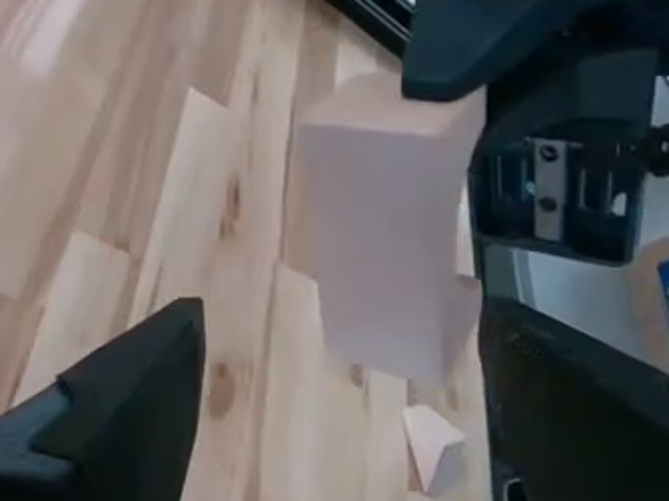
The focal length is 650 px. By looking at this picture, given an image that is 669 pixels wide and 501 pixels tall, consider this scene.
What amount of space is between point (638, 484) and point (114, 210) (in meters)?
0.331

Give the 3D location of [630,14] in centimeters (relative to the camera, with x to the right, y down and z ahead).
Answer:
(8.5, -6.8, 18.7)

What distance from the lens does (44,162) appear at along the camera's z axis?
0.339m

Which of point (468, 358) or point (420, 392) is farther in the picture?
point (468, 358)

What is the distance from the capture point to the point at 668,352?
2.843 metres

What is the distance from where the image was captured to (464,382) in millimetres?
528

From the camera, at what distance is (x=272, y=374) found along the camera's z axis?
39.7cm

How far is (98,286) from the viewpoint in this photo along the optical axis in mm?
335

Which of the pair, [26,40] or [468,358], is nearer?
[26,40]

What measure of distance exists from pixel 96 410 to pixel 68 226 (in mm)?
295

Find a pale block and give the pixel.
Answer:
(388,222)

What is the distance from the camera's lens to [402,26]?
0.654 metres

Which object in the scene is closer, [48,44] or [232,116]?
[48,44]

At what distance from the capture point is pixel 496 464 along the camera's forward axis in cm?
51.1

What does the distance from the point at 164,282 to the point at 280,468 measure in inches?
4.94

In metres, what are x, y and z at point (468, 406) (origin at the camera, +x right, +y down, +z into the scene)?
(0.104, 0.121, 0.521)

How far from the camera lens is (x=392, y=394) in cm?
46.5

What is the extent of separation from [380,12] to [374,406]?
38.9 cm
